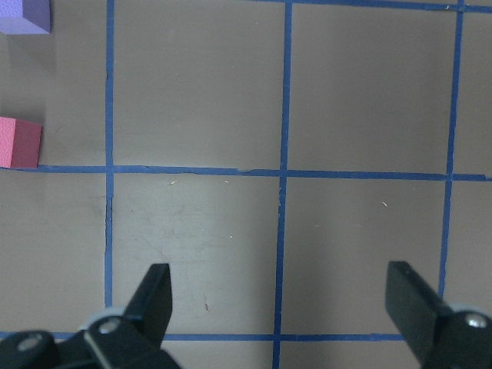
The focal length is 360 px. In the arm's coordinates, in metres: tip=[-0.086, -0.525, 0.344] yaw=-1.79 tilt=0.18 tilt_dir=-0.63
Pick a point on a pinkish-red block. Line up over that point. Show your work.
Pinkish-red block: at (19, 134)
Going straight down, the gripper lands at: (249, 200)
Offset right in the picture ≈ -0.282 m
Offset up in the picture ≈ 0.091 m
Picture right, in the arm's axes = (cos(yaw), sin(yaw)) = (cos(-1.79), sin(-1.79)) = (-0.217, -0.976)
Picture up, in the arm's axes = (-sin(yaw), cos(yaw)) = (0.976, -0.217)
Move = offset right * picture right + offset up * picture up = -0.282 * (-0.217, -0.976) + 0.091 * (0.976, -0.217) = (0.150, 0.255) m
Target = tip + move = (-0.086, -0.525) + (0.150, 0.255) = (0.064, -0.270) m
Distance to move = sqrt(0.150^2 + 0.255^2) = 0.296 m
Lined up before the move (within 0.02 m)? 0.296 >= 0.02, so no
